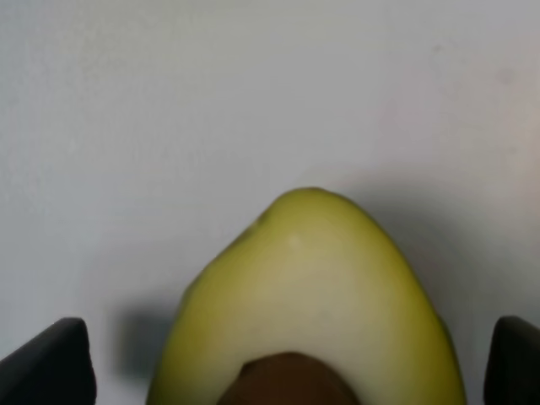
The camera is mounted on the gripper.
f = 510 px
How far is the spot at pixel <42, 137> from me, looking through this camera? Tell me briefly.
Maybe 0.116m.

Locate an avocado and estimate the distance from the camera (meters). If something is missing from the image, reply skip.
<311, 278>, 0.095m

